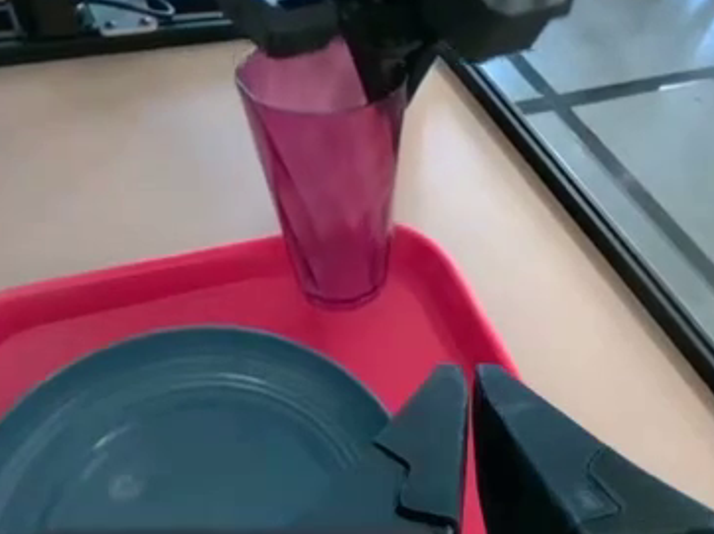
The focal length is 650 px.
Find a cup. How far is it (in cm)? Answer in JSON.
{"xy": [326, 133], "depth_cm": 31.1}
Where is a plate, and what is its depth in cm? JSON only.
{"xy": [190, 432], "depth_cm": 37.2}
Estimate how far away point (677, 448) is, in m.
0.458
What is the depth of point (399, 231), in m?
0.501
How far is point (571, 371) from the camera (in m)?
0.479
